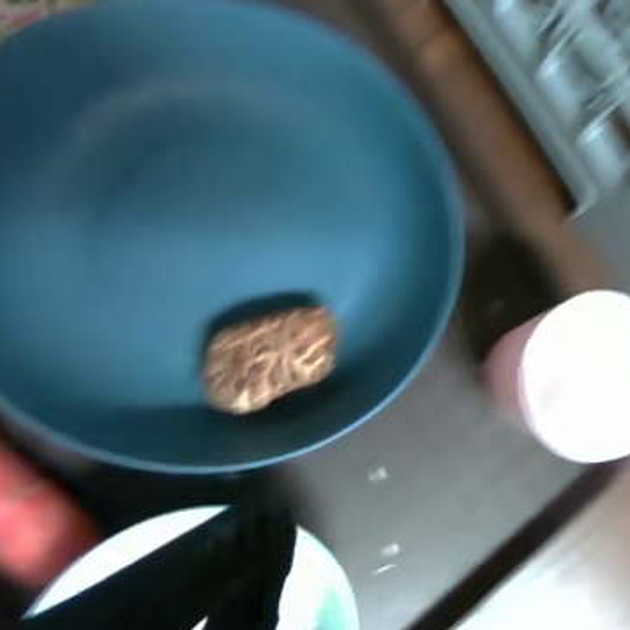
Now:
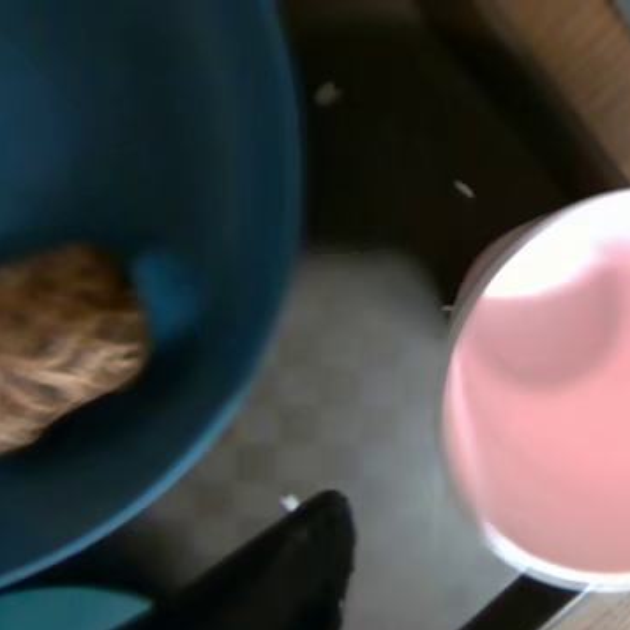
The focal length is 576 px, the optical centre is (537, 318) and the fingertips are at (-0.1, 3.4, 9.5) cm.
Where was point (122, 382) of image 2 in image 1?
[323, 376]
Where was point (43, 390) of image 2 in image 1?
[291, 373]
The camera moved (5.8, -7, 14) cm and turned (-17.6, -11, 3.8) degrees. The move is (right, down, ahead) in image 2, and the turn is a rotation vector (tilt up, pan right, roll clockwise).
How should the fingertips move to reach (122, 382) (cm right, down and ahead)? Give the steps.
Same point in image 1: (323, 376)
Lens distortion: small
Without the rotation = (323, 376) rotated by (17.6, 11, -3.8) degrees = (439, 208)
Parallax in x = 439 - 122 = 317 px
Pixels from centre = 439 - 537 = -98 px
Depth = (focal length * move right - pixels from centre * move ahead) / parallax = (576 * 5.8 - (-98) * 14) / 317 = (3340.8 - (-1372)) / 317 = 4712.8 / 317 = 14.9 cm
Right of the camera: about -10.9 cm
Down from the camera: about 1.7 cm
Offset = (right, down, depth) - fingertips = (-10.9, 1.7, 14.9) - (-0.1, 3.4, 9.5) = (-10.8, -1.7, 5.4) cm
Between the fingers? no
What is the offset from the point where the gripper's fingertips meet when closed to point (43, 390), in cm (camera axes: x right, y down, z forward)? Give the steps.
Same point in image 1: (291, 373)
Lens distortion: small
Without the rotation = (291, 373) rotated by (17.6, 11, -3.8) degrees = (410, 208)
Parallax in x = 410 - 43 = 367 px
Pixels from centre = 410 - 537 = -127 px
Depth = (focal length * move right - pixels from centre * move ahead) / parallax = (576 * 5.8 - (-127) * 14) / 367 = (3340.8 - (-1778)) / 367 = 5118.8 / 367 = 13.9 cm
Right of the camera: about -12.1 cm
Down from the camera: about 1.8 cm
Offset = (right, down, depth) - fingertips = (-12.1, 1.8, 13.9) - (-0.1, 3.4, 9.5) = (-12.0, -1.6, 4.4) cm
Between the fingers? no
